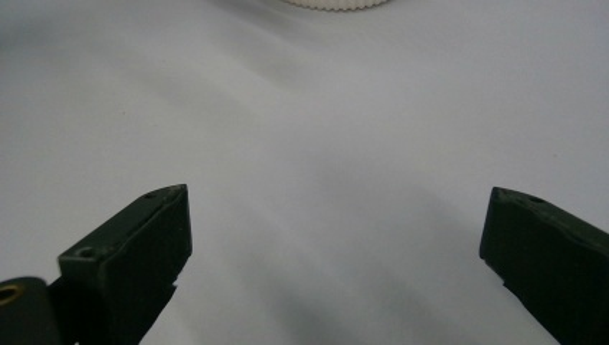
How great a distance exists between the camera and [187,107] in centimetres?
20.6

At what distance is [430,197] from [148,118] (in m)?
0.18

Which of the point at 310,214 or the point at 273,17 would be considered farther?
the point at 273,17

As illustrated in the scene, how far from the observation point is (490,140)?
16.5 centimetres

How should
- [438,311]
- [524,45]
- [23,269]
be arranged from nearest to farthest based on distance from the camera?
[438,311]
[23,269]
[524,45]

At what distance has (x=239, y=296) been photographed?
128 mm

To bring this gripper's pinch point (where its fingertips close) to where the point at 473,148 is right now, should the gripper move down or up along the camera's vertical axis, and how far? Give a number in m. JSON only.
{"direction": "up", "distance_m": 0.019}

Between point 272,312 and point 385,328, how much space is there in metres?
0.04

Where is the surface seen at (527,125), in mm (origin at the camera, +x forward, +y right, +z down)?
(168, 121, -25)

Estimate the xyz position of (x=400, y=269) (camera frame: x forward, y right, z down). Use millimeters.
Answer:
(128, 40, 40)

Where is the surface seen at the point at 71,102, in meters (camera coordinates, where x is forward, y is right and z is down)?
(0.223, -0.168, -0.050)

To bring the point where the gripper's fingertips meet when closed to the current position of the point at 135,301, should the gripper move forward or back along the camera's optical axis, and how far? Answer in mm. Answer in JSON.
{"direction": "back", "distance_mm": 49}

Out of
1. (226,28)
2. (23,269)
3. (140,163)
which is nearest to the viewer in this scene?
(23,269)

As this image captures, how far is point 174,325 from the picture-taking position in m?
0.12

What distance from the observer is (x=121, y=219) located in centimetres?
6.9

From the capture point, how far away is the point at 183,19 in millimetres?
283

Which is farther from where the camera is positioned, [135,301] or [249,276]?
[249,276]

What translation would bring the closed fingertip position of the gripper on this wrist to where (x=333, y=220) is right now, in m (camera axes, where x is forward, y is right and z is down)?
(0.033, 0.005, 0.016)

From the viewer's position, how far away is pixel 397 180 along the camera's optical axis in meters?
0.15

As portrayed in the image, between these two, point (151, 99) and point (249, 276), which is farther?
point (151, 99)

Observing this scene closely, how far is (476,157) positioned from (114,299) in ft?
0.53

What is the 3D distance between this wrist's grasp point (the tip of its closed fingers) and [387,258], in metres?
0.04

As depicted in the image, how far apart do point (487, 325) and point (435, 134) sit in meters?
0.10

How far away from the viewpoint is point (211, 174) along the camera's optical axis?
0.556ft

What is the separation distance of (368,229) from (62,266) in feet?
0.37

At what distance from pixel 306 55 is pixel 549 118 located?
15.6cm

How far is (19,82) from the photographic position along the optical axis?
245 mm
